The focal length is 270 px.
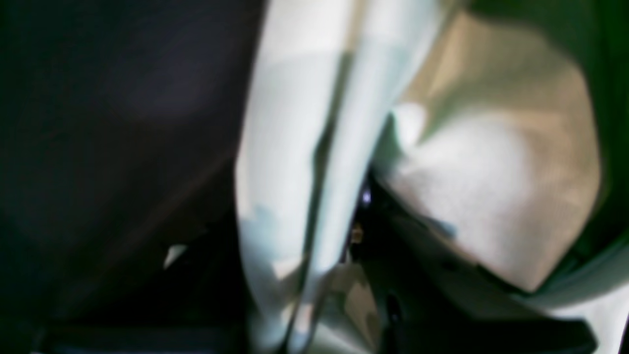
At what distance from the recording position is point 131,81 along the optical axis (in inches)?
4.71

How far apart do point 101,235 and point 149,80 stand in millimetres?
99

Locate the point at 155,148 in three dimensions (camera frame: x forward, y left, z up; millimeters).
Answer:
(130, 80, 16)

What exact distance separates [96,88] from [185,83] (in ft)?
0.147

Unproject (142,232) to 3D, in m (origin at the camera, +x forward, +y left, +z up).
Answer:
(0.151, 0.100, -0.030)

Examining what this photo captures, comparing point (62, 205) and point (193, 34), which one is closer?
point (193, 34)

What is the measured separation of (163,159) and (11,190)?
102mm

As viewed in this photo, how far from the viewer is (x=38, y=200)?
0.149 m

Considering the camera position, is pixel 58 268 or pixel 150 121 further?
pixel 58 268

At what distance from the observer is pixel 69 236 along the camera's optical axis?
0.157 m

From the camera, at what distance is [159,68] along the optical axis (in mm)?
116

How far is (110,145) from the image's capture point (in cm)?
13.2

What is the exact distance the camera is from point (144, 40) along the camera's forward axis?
4.44 inches

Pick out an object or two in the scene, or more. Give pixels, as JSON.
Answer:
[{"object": "T-shirt", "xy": [304, 148]}]

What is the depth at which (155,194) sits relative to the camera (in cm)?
13.9

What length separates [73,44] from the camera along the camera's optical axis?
11.5 cm

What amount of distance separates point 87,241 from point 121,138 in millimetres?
75
